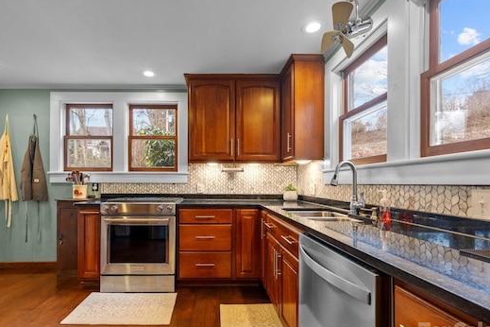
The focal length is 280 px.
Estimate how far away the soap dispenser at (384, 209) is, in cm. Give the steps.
Opposite edges: (383, 189), (386, 229)
Physical span ≈ 23.7 cm
Apparent span = √((386 − 383)² + (229 − 189)²) = 40 px
Distance from the camera = focal length × physical span / apparent span = 280 × 23.7 / 40 = 165.9 cm
